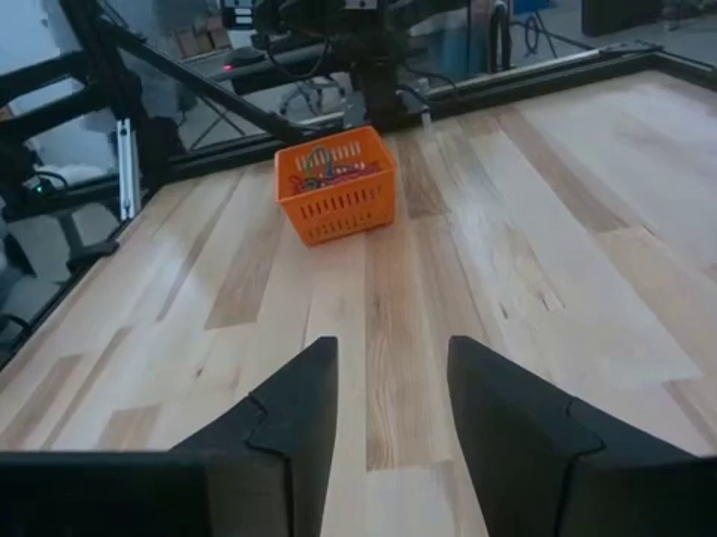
(1) Quick one: depth of the bin located at 344,206? Answer in inches.
Solution: 17
(2) So how far away from us is the point at 239,215 in this picture? Answer in inches.
Solution: 23
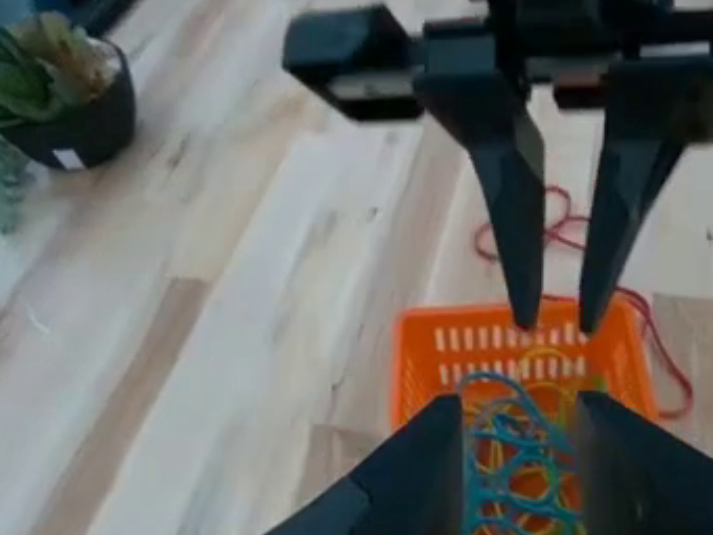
(3) Quick one: depth of the bin located at 619,358? Answer in inches.
Solution: 12
(4) So how far away from us is the point at 446,366 in this picture? Answer in inches.
Solution: 14
